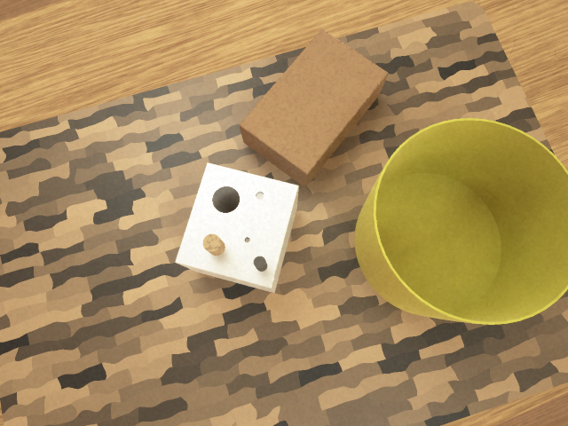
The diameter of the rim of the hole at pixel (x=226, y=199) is 0.02 meters.
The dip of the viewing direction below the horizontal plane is 77°.
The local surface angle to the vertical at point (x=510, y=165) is 2°.
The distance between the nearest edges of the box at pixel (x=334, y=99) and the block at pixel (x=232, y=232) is 0.02 meters.
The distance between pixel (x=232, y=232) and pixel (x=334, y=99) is 0.16 meters.
